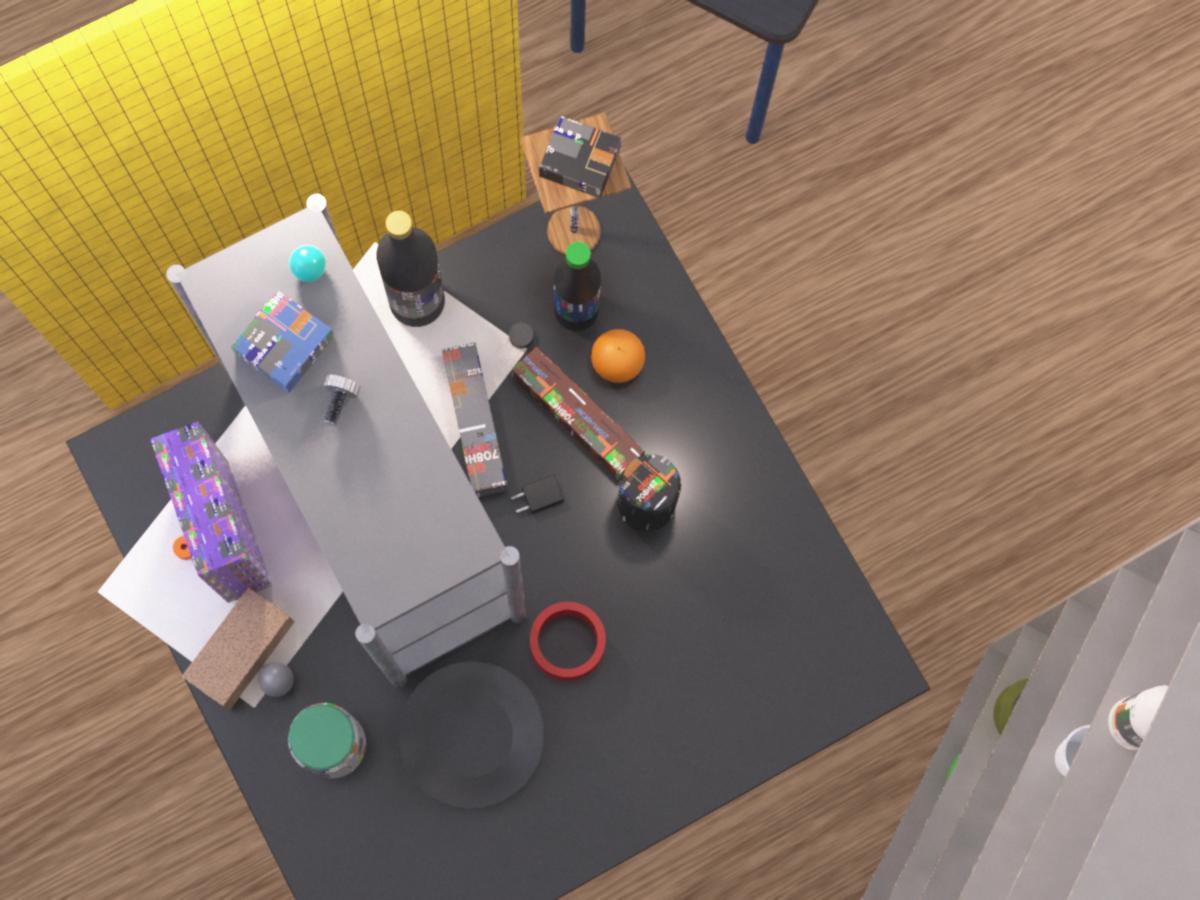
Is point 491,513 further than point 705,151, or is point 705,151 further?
point 705,151

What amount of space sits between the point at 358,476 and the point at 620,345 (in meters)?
0.544

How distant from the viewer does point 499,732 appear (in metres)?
2.434

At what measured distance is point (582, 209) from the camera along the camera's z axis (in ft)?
8.516

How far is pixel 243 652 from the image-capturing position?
2401 millimetres

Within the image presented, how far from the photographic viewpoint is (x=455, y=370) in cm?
250.5

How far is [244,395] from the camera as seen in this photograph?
2.080m

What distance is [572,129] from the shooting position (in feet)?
7.638

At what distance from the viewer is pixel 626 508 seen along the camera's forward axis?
2.420 metres

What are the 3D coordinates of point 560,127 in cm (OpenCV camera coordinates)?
(-4.8, -39.4, 232.8)

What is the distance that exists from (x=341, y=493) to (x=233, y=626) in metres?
0.434

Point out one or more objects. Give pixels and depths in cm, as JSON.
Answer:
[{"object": "bolt", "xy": [338, 396], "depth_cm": 205.6}, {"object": "box", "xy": [474, 419], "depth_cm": 249.0}]

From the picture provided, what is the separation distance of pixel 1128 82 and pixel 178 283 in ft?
7.217

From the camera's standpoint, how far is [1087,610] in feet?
9.352

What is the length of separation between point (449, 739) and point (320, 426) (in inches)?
21.41

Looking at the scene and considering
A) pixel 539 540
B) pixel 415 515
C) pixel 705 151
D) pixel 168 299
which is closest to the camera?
pixel 415 515

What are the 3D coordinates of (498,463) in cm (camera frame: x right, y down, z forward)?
(-13.2, 1.8, 247.7)

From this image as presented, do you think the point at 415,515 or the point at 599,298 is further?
the point at 599,298
